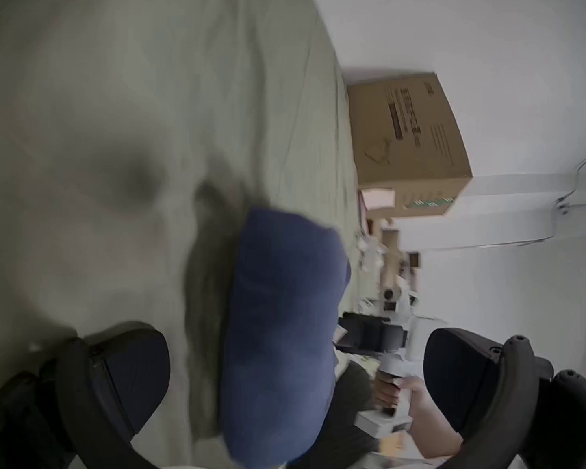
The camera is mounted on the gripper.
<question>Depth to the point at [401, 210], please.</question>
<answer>115.0 centimetres</answer>
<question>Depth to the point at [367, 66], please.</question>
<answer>89.6 centimetres</answer>
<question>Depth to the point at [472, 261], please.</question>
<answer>276.3 centimetres</answer>
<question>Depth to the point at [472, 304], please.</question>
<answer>265.7 centimetres</answer>
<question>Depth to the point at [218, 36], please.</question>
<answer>12.6 centimetres</answer>
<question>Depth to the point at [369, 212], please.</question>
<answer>119.2 centimetres</answer>
